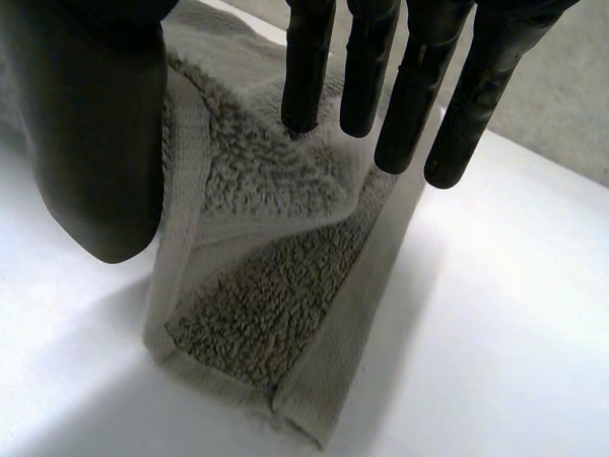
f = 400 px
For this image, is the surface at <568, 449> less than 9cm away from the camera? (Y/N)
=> N
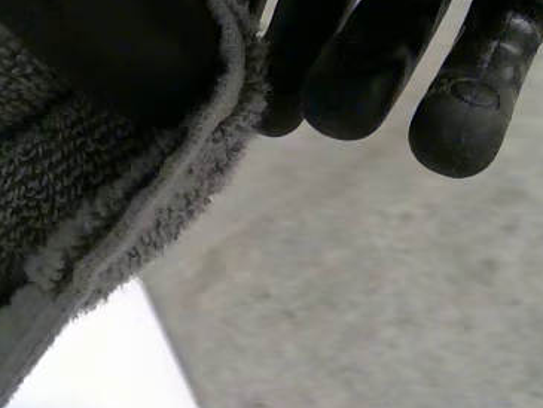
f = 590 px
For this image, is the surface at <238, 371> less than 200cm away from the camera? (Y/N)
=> Y
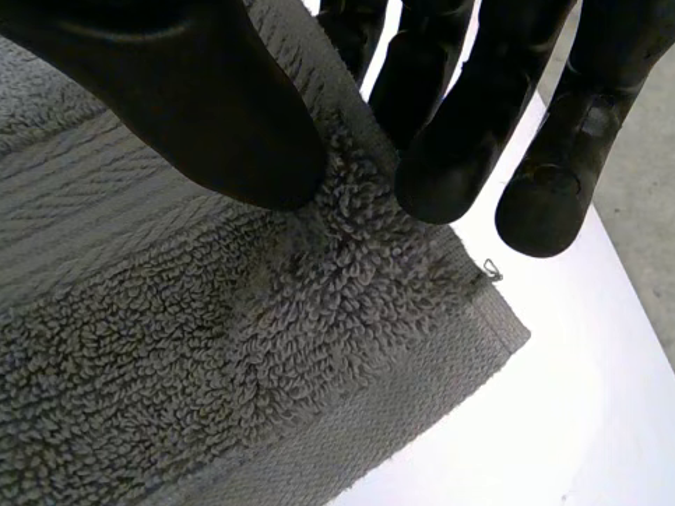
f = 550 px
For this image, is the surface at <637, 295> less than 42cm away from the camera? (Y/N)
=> N
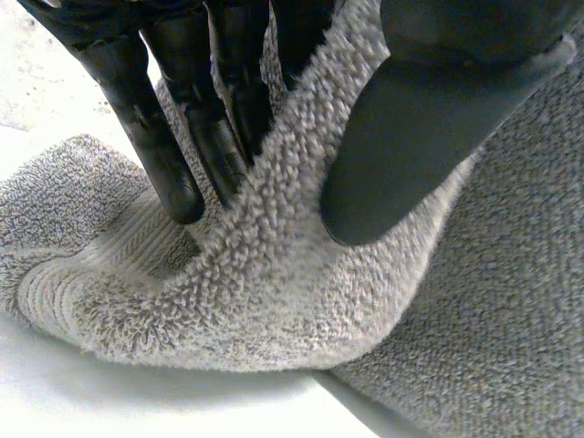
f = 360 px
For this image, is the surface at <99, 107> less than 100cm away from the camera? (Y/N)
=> Y
